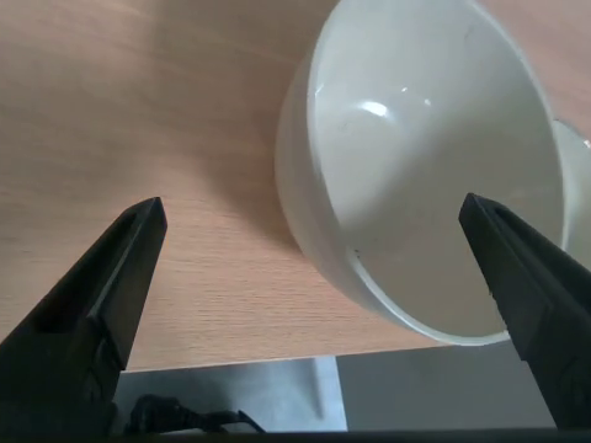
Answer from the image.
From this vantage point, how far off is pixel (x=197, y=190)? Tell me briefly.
About 6.0 in from the camera.
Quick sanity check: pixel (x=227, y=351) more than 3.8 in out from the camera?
Yes.
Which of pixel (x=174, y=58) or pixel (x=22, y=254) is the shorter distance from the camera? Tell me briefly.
Looks like pixel (x=22, y=254).
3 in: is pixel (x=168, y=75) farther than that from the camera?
Yes.
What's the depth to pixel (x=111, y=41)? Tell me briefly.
Maybe 5.7 in.
